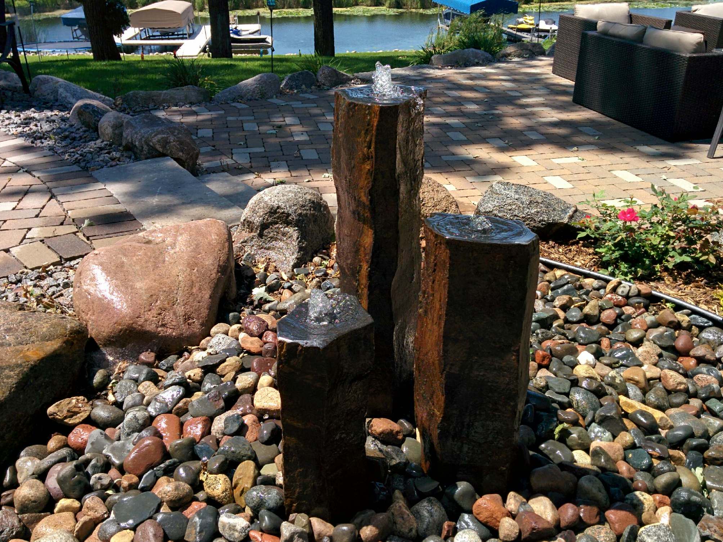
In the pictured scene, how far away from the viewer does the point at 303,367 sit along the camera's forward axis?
186 centimetres

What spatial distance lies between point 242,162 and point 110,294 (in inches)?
126

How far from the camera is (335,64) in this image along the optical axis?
10.5m

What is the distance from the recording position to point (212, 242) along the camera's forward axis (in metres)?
3.43

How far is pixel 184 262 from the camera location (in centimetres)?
331

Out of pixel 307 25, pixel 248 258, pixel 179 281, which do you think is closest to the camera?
pixel 179 281

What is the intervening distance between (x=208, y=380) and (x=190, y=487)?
0.72 m

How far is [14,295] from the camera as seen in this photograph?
142 inches

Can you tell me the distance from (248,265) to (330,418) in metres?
2.21

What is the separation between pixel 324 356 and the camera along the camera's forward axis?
1.83 metres

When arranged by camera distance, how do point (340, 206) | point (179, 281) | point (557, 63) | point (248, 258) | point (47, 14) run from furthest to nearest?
point (47, 14) > point (557, 63) > point (248, 258) > point (179, 281) > point (340, 206)

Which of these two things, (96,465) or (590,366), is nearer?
(96,465)

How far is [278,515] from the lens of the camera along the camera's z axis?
2.16 m

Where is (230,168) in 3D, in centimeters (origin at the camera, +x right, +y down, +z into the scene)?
(-127, -99, 598)

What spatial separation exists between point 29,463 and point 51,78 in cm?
738

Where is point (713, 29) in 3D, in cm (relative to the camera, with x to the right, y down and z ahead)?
(565, -388, 991)

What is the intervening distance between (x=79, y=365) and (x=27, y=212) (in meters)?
2.35

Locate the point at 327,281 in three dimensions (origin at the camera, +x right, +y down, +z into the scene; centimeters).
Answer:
(-21, 7, 381)

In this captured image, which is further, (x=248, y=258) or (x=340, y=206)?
(x=248, y=258)

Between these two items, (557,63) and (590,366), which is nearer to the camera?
(590,366)

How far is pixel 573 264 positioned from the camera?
4146mm

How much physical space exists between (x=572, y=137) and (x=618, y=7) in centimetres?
415

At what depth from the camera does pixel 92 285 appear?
3207mm
